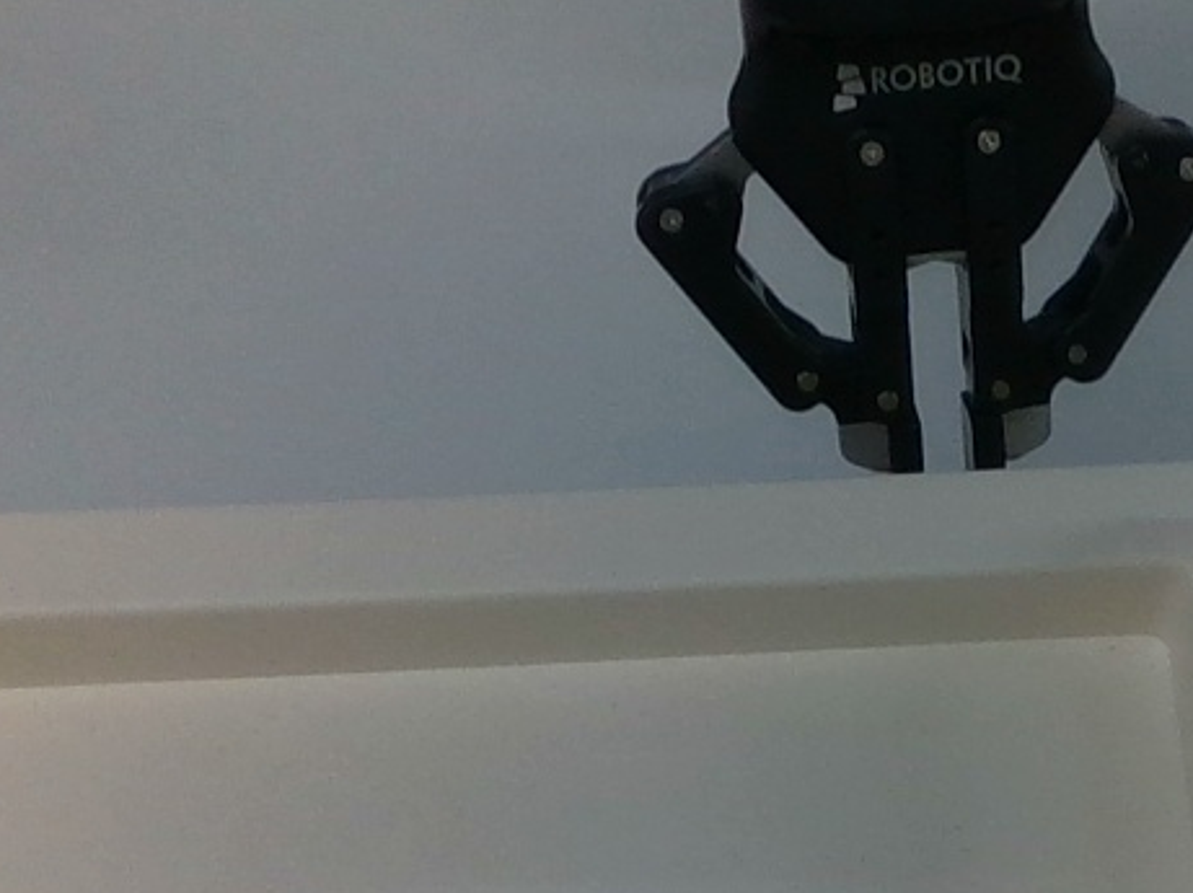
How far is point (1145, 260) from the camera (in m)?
0.511
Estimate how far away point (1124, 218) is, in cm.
51.4
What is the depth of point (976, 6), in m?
0.462
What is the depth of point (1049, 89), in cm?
49.5
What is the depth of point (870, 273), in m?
0.503
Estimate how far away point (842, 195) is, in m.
0.500
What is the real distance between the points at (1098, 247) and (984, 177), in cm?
4.1
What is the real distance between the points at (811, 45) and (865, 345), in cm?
6.6
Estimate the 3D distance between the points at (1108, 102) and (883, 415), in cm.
8.4
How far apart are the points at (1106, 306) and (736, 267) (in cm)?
8.3
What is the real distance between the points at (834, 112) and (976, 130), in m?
0.031
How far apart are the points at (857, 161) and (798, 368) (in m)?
0.050
